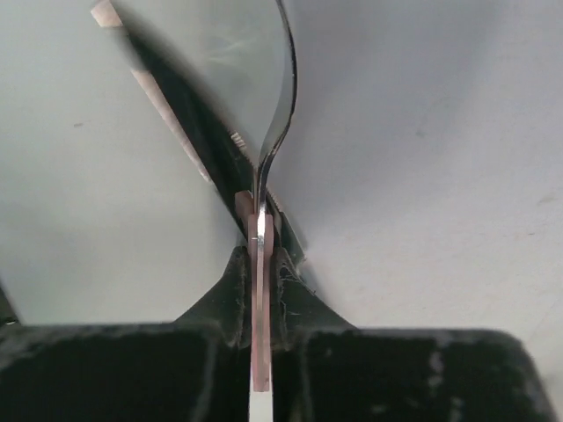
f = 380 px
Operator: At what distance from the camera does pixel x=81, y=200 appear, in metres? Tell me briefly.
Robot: Relative to the camera, pixel x=81, y=200 sits at a depth of 0.120 metres.
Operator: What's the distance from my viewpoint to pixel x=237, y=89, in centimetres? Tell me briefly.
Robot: The distance from the camera to pixel x=237, y=89 is 11.3 centimetres.
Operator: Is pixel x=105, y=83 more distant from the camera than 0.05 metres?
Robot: yes
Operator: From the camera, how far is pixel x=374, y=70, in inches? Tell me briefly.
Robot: Relative to the camera, pixel x=374, y=70 sits at a depth of 4.8 inches.
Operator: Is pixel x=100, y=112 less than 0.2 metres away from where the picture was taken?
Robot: yes
